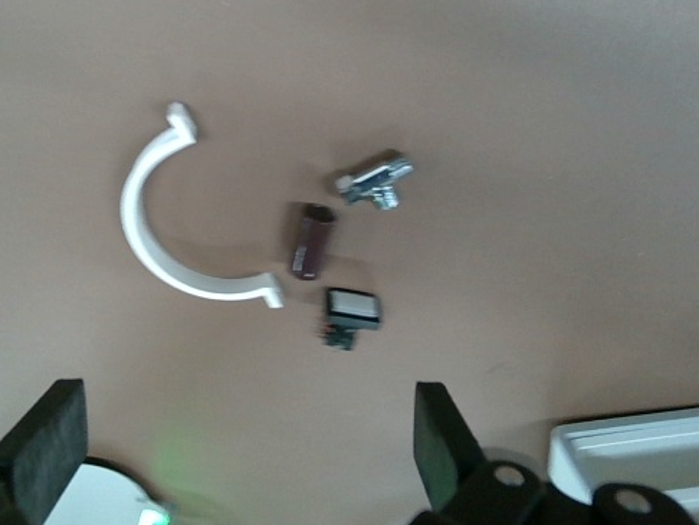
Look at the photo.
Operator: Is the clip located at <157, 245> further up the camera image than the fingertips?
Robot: Yes.
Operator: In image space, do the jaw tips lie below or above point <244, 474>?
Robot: The jaw tips appear above point <244, 474> in the frame.
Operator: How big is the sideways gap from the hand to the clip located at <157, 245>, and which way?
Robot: Estimate: 0.103 m left.
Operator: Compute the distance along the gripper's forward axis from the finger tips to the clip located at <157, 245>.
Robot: 0.329 m ahead.
